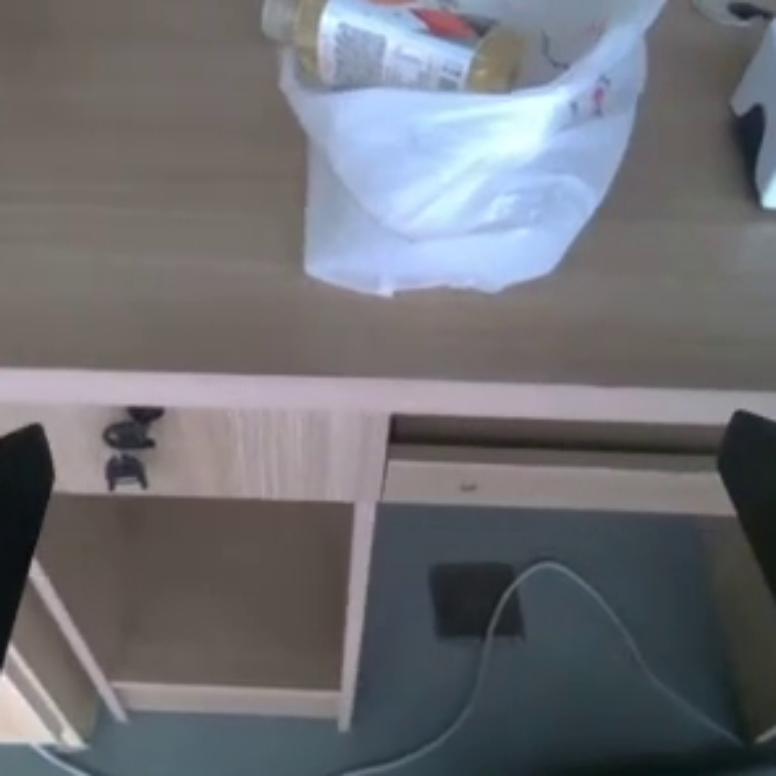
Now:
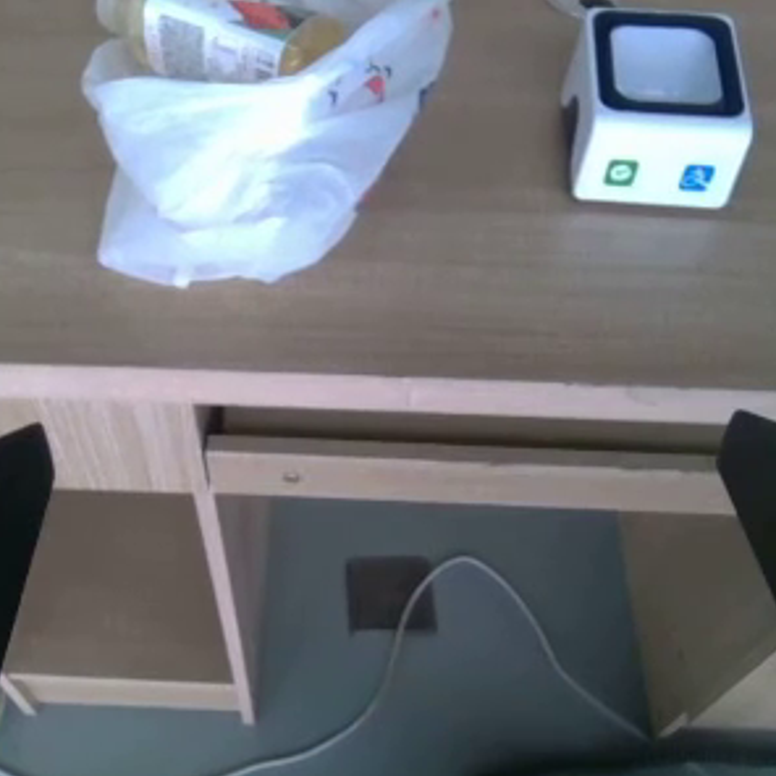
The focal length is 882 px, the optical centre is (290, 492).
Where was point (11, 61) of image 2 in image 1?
[169, 69]
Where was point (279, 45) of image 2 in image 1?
[468, 55]
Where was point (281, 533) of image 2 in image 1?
hidden
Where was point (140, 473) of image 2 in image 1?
[316, 482]
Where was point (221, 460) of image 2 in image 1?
[401, 469]
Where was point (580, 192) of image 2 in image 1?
[769, 201]
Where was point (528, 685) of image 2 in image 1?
[620, 690]
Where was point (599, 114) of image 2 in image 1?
out of view
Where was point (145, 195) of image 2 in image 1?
[366, 205]
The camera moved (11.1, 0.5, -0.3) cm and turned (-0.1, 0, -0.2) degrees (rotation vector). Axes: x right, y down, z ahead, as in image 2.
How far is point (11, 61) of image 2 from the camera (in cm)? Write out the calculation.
Same point in image 1: (169, 69)
Lens distortion: small
Corrected for the turn = (169, 69) rotated by (0.1, 0, 0.2) degrees = (170, 67)
Shift in x = 170 − 11 = 159 px
Pixels from centre = 170 − 290 = -120 px
Depth = (focal length × move right − pixels from centre × move ahead) ÷ shift = (882 × 11.1 − (-120) × (-0.3)) ÷ 159 = (9790.2 − 36) ÷ 159 = 9754.2 ÷ 159 = 61.3 cm
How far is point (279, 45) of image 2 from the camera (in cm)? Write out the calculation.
Same point in image 1: (468, 55)
Lens distortion: small
Corrected for the turn = (468, 55) rotated by (0.1, 0, 0.2) degrees = (470, 54)
Shift in x = 470 − 279 = 191 px
Pixels from centre = 470 − 290 = 180 px
Depth = (focal length × move right − pixels from centre × move ahead) ÷ shift = (882 × 11.1 − 180 × (-0.3)) ÷ 191 = (9790.2 − (-54)) ÷ 191 = 9844.2 ÷ 191 = 51.5 cm
